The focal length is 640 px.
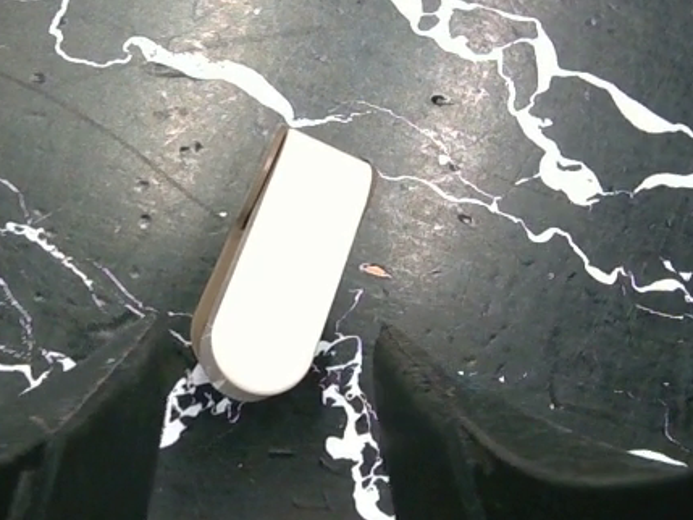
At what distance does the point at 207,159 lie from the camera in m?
0.169

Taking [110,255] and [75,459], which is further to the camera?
[110,255]

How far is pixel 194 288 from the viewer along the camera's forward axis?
170 millimetres

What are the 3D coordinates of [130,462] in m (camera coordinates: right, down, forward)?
(-0.035, 0.033, 0.100)

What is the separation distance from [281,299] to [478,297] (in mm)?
75

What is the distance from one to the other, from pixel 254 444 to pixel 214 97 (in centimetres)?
9.6

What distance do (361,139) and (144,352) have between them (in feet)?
0.294

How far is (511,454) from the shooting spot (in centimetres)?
7.7

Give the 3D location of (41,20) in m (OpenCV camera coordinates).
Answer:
(-0.080, -0.064, 0.159)

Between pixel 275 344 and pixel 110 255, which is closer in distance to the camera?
pixel 275 344

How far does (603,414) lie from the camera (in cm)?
19.5

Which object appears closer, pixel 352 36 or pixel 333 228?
pixel 333 228

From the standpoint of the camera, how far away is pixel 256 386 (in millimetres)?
127

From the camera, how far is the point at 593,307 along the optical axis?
0.193 metres

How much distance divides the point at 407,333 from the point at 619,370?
6.5cm

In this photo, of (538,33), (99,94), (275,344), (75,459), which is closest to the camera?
(75,459)

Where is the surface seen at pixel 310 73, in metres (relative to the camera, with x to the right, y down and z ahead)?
(-0.010, -0.051, 0.174)

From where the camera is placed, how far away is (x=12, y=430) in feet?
0.256

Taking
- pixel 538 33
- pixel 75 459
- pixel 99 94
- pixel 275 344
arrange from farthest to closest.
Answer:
pixel 538 33
pixel 99 94
pixel 275 344
pixel 75 459

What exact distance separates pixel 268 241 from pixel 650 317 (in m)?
0.126

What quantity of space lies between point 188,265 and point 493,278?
86 mm

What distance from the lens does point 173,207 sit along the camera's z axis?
167 mm

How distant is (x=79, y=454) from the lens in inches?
2.97
